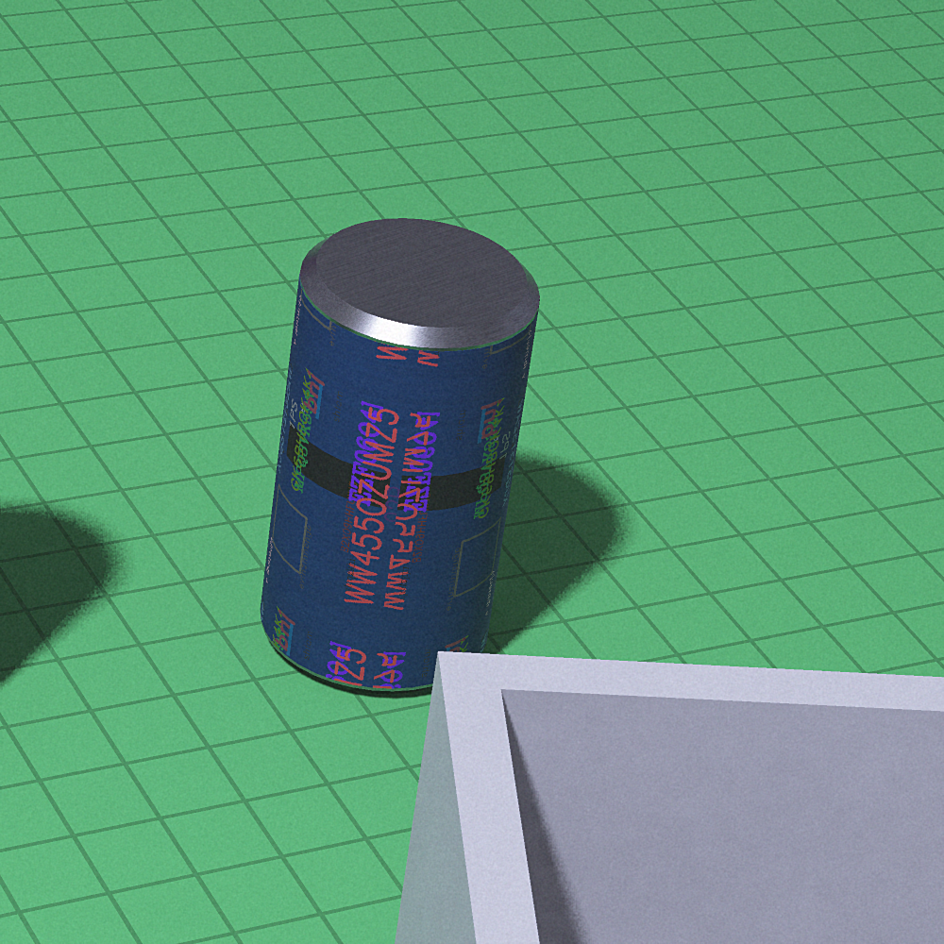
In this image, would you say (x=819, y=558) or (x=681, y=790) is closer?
(x=681, y=790)

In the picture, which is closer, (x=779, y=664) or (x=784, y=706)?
(x=784, y=706)

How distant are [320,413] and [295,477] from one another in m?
0.026

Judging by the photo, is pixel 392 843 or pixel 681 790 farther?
pixel 392 843

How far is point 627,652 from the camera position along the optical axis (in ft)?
3.778

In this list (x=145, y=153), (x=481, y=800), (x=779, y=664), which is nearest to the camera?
(x=481, y=800)

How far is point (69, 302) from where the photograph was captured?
1276 millimetres

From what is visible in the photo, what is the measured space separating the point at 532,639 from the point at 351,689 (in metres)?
0.063

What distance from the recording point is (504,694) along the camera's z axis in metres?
0.840

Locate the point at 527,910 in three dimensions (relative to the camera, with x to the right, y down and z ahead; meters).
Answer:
(0.011, 0.086, 0.778)

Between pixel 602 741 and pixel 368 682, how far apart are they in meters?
0.269

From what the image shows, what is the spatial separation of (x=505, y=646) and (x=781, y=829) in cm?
28.7

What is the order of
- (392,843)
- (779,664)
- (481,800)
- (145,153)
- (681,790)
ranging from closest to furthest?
(481,800), (681,790), (392,843), (779,664), (145,153)

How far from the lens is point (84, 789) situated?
1067 mm

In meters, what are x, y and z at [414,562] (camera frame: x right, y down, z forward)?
(-0.016, 0.025, 1.091)

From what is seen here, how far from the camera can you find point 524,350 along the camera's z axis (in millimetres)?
1074

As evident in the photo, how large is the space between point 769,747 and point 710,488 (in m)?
0.381

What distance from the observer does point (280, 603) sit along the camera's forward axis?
1116 millimetres

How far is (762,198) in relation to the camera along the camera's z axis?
54.85 inches

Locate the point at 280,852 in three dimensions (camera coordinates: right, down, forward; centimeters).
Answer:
(-5.1, 10.2, 105.4)

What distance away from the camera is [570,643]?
1.152 m

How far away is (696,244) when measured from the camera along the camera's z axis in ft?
4.460

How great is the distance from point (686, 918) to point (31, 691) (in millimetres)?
282
